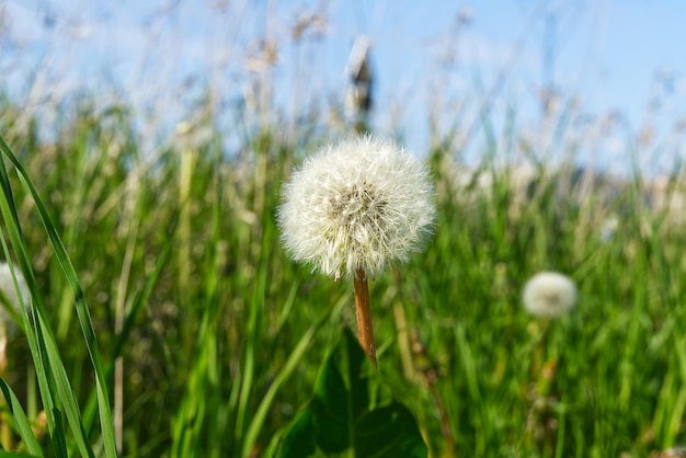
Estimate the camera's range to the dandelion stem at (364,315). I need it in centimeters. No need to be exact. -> 34 cm.
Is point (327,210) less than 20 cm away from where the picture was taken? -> No.
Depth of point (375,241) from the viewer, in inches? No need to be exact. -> 15 in.
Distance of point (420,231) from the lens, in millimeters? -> 389 mm.
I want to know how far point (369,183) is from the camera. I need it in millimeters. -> 394 mm.
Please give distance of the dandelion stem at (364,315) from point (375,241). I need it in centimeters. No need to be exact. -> 4 cm.
